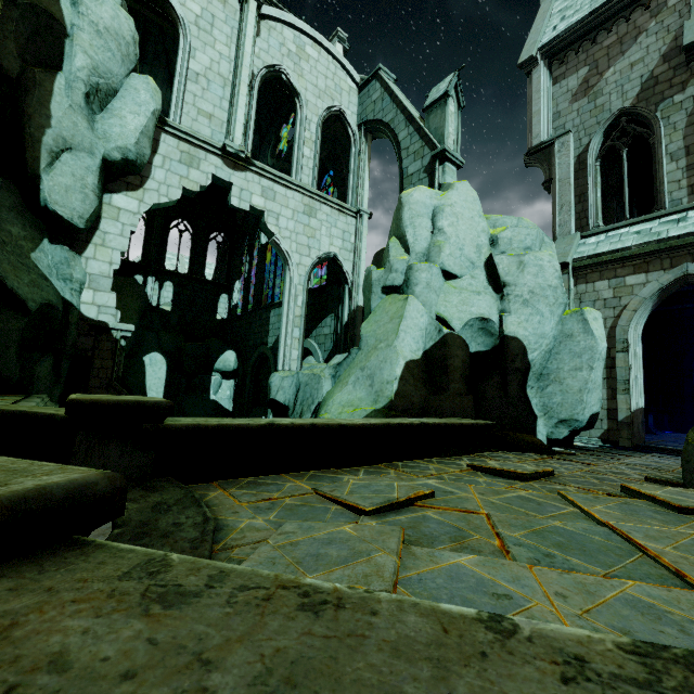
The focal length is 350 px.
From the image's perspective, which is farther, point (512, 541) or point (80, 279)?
point (80, 279)

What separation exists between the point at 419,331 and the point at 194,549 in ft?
25.7

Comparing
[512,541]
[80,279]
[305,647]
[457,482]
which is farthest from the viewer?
[80,279]

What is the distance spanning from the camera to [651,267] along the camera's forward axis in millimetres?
10773

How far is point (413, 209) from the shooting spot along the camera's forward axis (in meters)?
10.6

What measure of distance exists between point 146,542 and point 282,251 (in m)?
11.9

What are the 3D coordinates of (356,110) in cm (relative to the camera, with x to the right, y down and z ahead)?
(43, -1109, 1623)

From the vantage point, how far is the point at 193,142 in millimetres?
11242

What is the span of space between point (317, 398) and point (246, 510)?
743 centimetres

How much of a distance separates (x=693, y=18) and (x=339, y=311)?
15220mm

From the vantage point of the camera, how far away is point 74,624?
0.70m

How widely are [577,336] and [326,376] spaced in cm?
725

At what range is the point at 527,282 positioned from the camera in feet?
32.1

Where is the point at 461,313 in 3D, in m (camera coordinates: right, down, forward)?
(3.26, -0.94, 9.88)

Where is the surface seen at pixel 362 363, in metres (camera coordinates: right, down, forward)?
(0.43, 0.46, 9.56)

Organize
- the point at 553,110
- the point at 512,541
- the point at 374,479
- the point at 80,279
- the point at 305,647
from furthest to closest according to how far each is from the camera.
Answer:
the point at 553,110, the point at 80,279, the point at 374,479, the point at 512,541, the point at 305,647

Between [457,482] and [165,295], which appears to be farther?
[165,295]

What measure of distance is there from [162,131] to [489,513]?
13164mm

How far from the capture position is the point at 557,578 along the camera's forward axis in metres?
2.30

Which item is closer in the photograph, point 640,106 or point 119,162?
point 119,162

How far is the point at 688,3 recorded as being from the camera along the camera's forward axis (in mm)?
11430

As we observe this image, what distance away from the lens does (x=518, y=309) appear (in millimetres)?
9734

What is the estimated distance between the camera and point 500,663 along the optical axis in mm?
666
